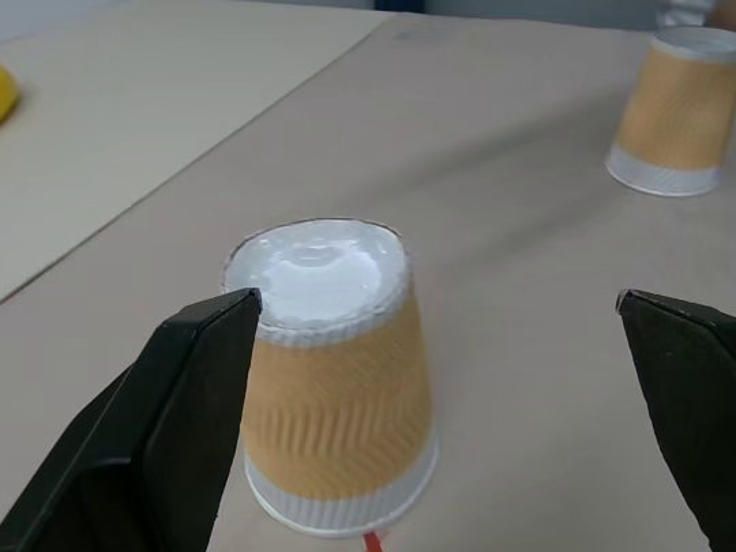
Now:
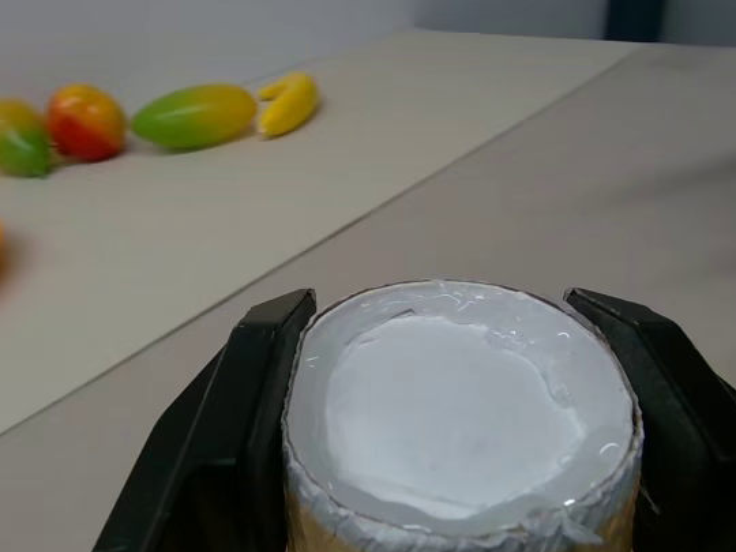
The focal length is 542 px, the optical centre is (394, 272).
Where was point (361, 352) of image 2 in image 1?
moved
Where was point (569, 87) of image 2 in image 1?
[320, 66]
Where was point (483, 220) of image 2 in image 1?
[210, 245]
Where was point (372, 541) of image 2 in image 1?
moved
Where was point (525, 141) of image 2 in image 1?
[268, 135]
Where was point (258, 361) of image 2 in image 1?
on the gripper
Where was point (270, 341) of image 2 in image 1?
on the gripper
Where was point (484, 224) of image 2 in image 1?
[211, 250]
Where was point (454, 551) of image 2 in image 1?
moved
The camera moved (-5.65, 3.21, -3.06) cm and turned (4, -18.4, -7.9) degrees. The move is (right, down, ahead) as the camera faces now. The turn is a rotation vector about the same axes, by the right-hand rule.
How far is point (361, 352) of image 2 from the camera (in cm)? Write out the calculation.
In image 1: it moved, so can't triangulate
Depth by eye: about 7.6 cm
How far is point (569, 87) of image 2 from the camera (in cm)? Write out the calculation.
In image 1: (320, 66)
Lens distortion: small
Corrected for the turn = (320, 66) rotated by (-4, 18.4, 7.9) degrees = (521, 109)
Shift in x = 521 - 569 = -48 px
Pixels from centre = 521 - 394 = 127 px
Depth = (focal length * move right - pixels from centre * move ahead) / shift = (542 * (-5.65) - 127 * (-3.06)) / (-48) = (-3062.3 - (-388.62)) / (-48) = -2673.68 / (-48) = 55.7 cm
